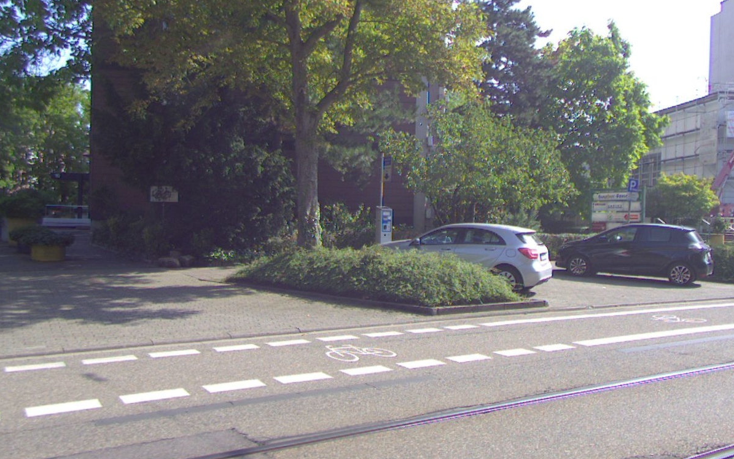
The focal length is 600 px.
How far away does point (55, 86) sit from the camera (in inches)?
635

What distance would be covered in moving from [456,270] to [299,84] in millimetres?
5079

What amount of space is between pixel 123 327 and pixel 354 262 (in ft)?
14.8

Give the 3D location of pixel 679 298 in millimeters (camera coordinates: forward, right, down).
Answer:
(13076, 6571, 1391)

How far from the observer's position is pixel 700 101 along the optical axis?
50.0 meters

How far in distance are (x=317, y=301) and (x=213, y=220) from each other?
25.1 feet

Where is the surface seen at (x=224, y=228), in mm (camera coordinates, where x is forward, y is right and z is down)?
(16298, -3880, -26)

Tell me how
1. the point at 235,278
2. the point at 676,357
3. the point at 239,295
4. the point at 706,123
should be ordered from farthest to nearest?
1. the point at 706,123
2. the point at 235,278
3. the point at 239,295
4. the point at 676,357

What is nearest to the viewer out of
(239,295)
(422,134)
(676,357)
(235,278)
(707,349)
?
(676,357)

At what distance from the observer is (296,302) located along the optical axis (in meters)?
10.4

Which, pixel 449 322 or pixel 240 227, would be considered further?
pixel 240 227

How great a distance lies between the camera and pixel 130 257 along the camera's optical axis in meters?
17.2

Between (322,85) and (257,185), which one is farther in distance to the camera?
(257,185)

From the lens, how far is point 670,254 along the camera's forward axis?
1647 cm

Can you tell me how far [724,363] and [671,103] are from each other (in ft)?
171

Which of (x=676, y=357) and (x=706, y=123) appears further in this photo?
(x=706, y=123)

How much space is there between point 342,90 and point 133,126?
661 centimetres

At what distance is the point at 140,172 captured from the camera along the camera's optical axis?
1512 cm

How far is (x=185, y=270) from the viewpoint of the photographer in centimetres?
1408

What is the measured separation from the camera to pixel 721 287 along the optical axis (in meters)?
15.3

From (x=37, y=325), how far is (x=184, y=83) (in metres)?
9.08

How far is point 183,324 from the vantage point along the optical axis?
820 cm

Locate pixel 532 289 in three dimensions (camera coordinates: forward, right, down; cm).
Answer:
(1338, 359, 125)
